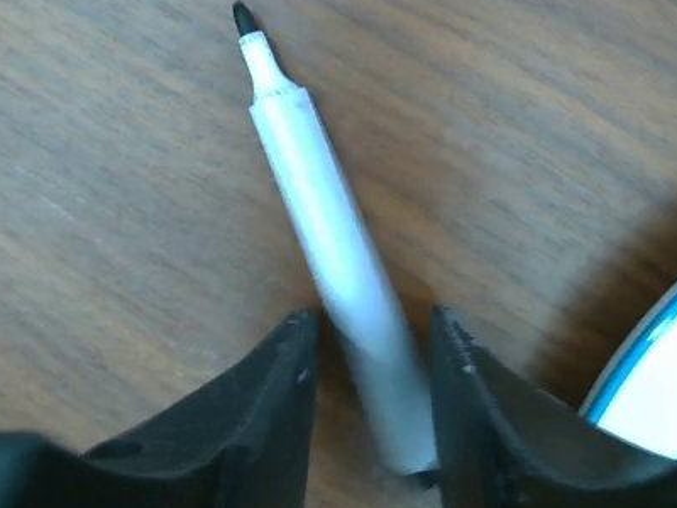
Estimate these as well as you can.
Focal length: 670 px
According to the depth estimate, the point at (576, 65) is 13.7 cm from the camera.
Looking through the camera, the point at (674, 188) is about 14.2 cm away.
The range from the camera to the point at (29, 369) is 15.5 cm.
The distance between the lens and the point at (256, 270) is 14.8 cm.
